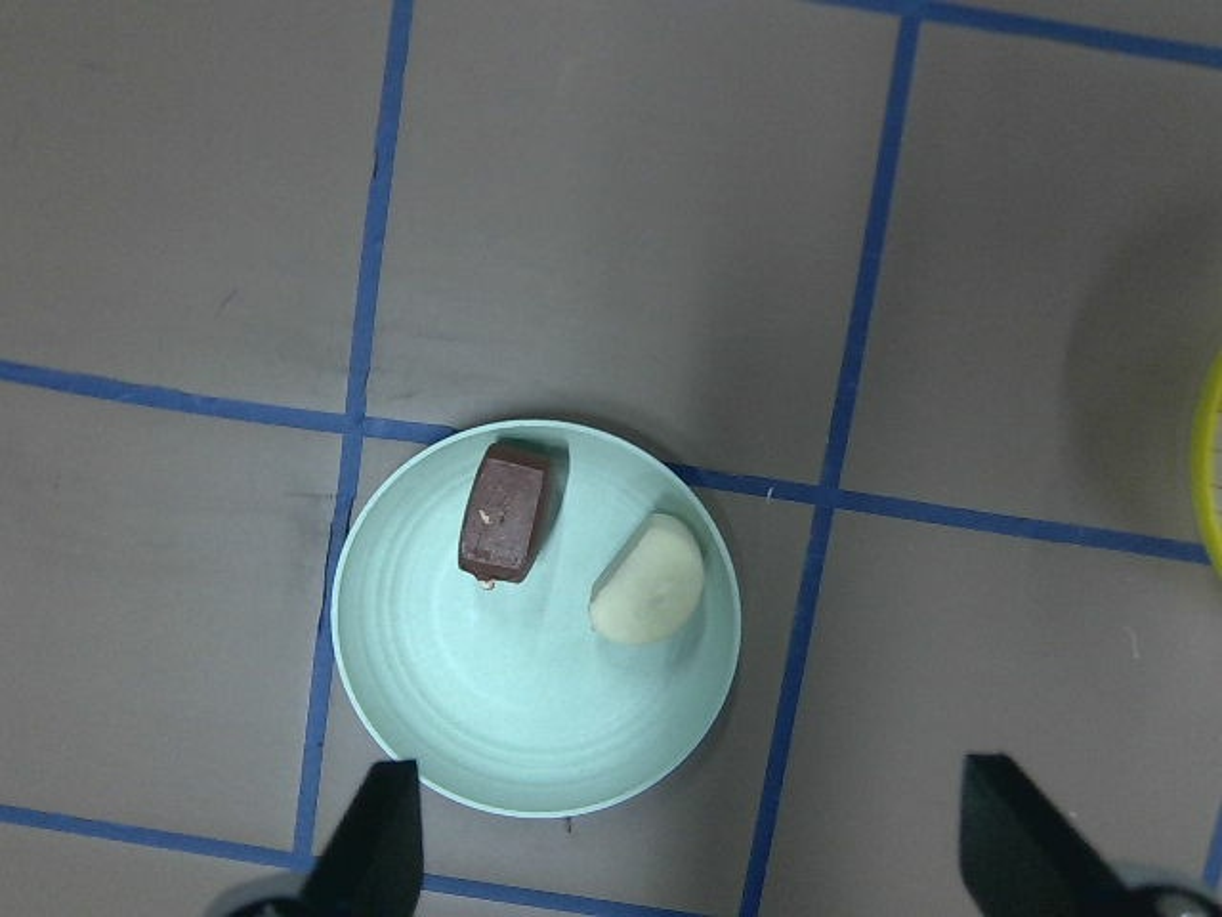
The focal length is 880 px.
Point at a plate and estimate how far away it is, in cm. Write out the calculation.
Position in the image: (531, 717)
Endpoints: (333, 618), (739, 618)
Apparent size = 739 − 333 = 406 px
True size ≈ 19.8 cm
Distance = focal length × true size / apparent size = 880 × 19.8 / 406 = 42.9 cm
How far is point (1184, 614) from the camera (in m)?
0.45
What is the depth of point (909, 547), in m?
0.45
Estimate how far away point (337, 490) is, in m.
0.45
